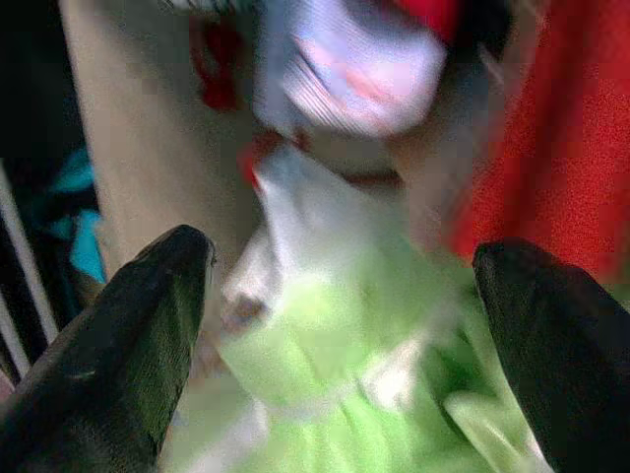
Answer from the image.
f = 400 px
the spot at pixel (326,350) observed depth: 304 millimetres.
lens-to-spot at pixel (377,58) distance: 130 millimetres.
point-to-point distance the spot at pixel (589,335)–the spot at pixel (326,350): 255 millimetres.
